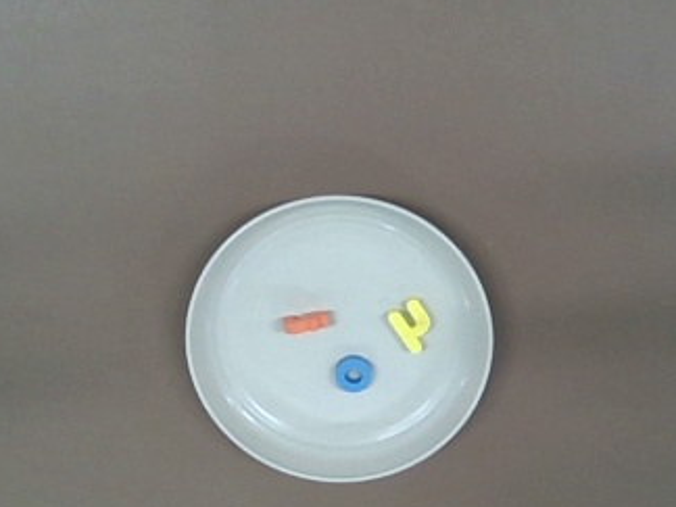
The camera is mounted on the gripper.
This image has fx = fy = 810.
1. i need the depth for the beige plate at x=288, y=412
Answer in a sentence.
The beige plate at x=288, y=412 has a depth from the camera of 55.6 cm.
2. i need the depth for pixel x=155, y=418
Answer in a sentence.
Pixel x=155, y=418 has a depth from the camera of 56.7 cm.
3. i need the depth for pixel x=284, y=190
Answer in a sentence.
Pixel x=284, y=190 has a depth from the camera of 52.1 cm.
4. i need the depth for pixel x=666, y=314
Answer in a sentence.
Pixel x=666, y=314 has a depth from the camera of 52.8 cm.
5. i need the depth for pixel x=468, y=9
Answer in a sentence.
Pixel x=468, y=9 has a depth from the camera of 48.8 cm.
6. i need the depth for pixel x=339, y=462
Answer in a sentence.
Pixel x=339, y=462 has a depth from the camera of 55.4 cm.
